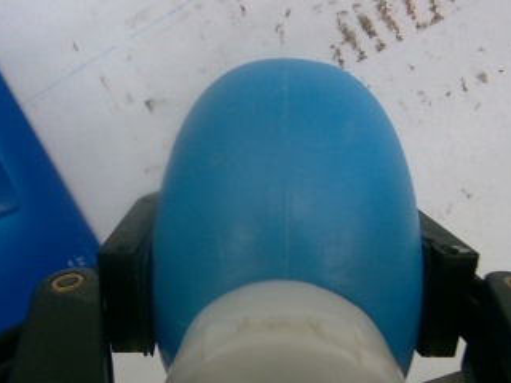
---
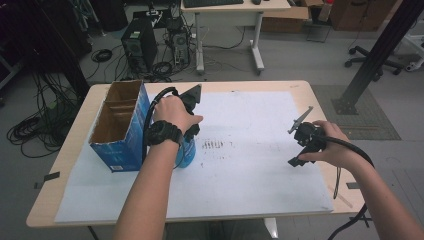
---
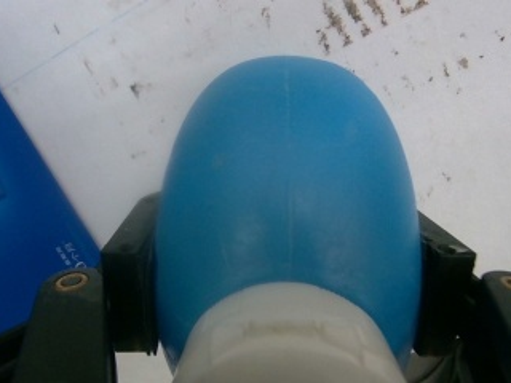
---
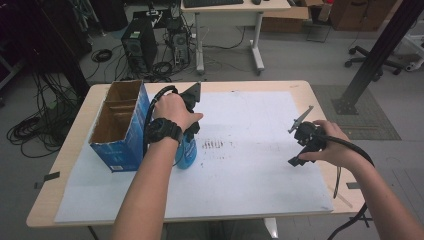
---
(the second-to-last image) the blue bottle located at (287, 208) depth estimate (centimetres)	7.0
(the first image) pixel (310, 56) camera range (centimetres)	20.5
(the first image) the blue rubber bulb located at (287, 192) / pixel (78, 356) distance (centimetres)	4.5
